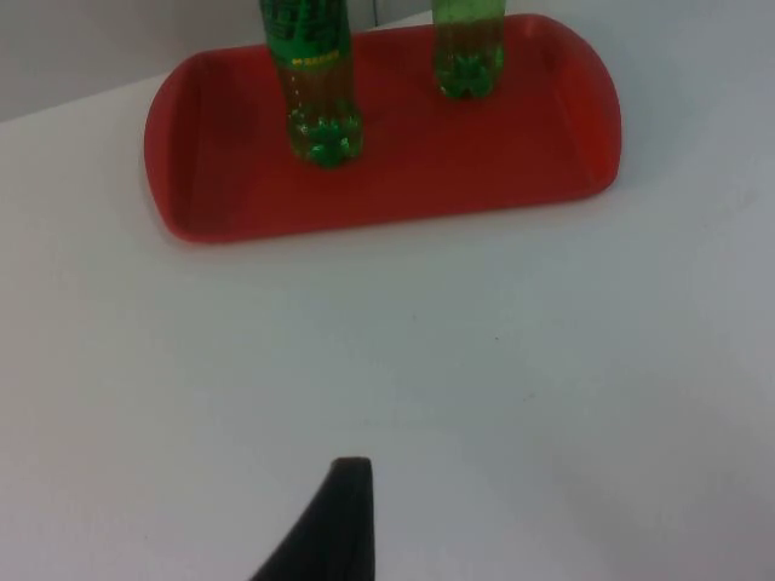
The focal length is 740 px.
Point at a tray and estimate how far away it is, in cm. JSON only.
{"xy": [400, 176], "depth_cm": 60.2}
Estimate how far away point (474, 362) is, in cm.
48.4
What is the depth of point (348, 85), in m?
0.576
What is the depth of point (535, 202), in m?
0.569
